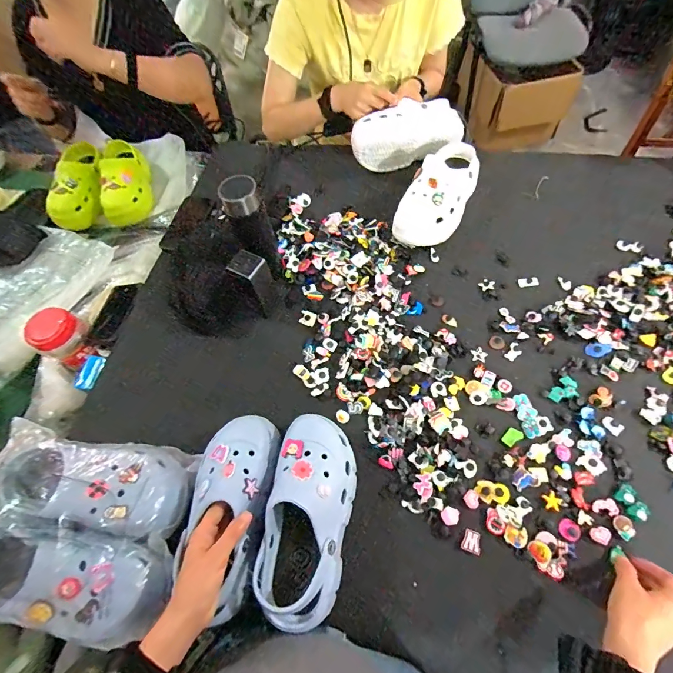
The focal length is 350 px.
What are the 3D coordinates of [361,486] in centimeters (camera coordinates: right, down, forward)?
(3.7, 22.0, 51.5)

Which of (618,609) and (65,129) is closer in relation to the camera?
(618,609)

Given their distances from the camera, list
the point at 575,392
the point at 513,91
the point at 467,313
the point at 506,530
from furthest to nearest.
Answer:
the point at 513,91 → the point at 467,313 → the point at 575,392 → the point at 506,530

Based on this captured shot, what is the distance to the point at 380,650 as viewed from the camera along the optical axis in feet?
1.424

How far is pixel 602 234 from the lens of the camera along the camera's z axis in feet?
2.295

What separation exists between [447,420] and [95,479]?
1.630 ft

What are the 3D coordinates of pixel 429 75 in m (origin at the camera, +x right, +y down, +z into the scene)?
(0.237, -0.666, 0.896)

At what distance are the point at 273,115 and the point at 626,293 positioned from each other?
2.805ft

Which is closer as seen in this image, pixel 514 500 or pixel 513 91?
pixel 514 500

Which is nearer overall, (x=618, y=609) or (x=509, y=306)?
(x=618, y=609)

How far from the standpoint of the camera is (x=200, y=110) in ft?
3.754

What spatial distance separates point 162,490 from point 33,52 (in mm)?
986

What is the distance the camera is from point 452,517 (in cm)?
48.7

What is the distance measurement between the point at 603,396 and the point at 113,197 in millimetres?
1109

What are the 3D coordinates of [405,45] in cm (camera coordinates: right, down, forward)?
(15.7, -66.1, 79.8)

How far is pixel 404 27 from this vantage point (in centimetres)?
77.5

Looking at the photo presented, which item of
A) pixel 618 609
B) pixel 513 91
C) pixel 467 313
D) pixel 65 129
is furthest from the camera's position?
pixel 513 91

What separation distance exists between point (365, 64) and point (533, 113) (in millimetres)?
1288

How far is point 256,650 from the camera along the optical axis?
0.380 m

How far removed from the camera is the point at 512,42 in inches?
64.38

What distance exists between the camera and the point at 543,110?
167.2cm

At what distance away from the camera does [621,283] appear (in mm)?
628

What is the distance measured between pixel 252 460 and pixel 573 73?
2094mm
